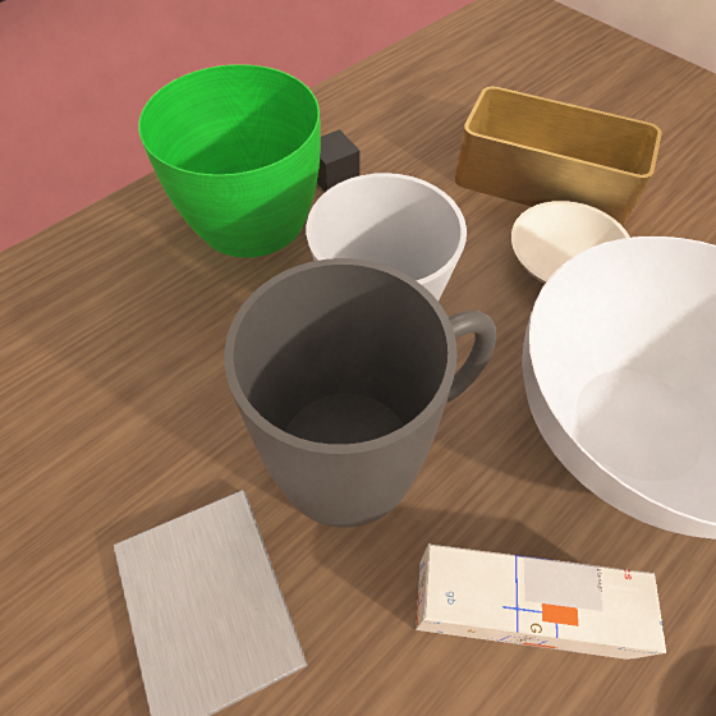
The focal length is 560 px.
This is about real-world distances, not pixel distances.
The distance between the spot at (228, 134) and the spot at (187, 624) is 320 mm.
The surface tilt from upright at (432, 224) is 9 deg.
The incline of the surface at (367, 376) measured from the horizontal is 85 deg.
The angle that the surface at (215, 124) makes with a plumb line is 9 deg.
